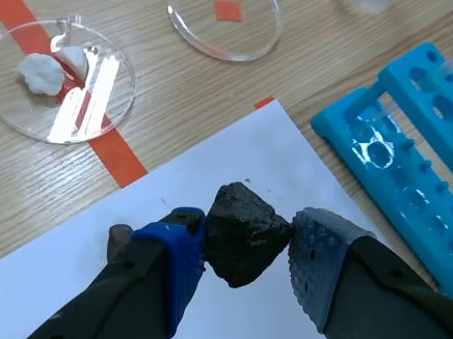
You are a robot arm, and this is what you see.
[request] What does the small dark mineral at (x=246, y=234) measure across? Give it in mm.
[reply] 27 mm
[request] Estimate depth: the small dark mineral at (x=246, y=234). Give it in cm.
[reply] 12.9 cm
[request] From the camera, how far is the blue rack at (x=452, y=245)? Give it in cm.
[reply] 29.1 cm
